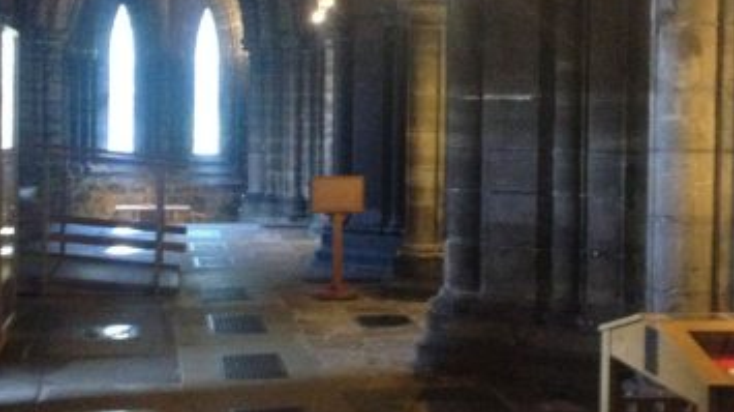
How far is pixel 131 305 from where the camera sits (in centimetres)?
1479

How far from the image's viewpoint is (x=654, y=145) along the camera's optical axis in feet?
24.1

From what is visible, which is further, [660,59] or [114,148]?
[114,148]

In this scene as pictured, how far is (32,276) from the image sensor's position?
15750mm

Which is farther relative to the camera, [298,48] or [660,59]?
[298,48]

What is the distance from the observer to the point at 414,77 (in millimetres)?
16055

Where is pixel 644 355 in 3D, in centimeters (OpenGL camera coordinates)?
(91, -49, -469)

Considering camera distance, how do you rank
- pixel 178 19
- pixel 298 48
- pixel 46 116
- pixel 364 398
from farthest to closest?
1. pixel 178 19
2. pixel 46 116
3. pixel 298 48
4. pixel 364 398

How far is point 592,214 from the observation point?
1024 centimetres

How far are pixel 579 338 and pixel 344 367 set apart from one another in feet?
6.68

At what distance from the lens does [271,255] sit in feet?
66.9

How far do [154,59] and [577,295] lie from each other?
109 feet

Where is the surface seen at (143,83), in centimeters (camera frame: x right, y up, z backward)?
(-676, 369, -4291)

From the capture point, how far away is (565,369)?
10.3 meters

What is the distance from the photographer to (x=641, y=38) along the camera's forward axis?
10056 millimetres

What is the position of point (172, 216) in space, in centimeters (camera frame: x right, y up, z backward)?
(-371, -19, -2717)

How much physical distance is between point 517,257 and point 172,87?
33.1 meters

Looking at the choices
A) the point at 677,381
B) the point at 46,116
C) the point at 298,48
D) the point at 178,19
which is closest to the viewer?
the point at 677,381

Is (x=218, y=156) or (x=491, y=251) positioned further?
(x=218, y=156)

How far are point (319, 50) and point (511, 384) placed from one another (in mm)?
15489

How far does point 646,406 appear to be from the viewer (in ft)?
16.2

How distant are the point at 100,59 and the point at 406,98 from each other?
2699 cm

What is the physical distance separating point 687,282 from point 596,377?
120 inches
